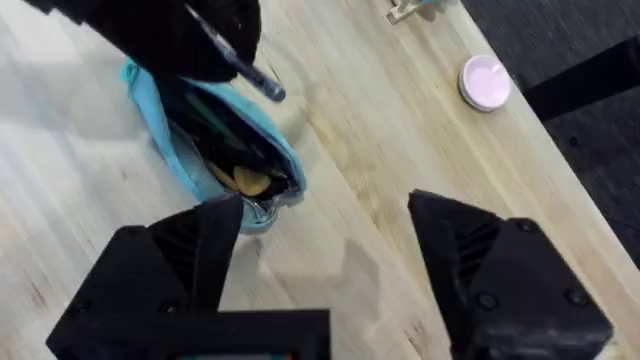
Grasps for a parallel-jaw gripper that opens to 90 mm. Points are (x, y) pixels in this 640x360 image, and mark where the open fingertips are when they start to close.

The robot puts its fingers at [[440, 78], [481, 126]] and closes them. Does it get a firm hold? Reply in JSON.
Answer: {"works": false, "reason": "slips"}

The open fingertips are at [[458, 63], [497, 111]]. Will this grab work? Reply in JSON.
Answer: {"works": true}

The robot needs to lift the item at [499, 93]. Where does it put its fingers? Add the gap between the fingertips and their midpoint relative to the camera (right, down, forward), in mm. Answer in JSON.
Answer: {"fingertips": [[463, 59], [496, 111]], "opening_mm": 90, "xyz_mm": [226, -130, 532]}

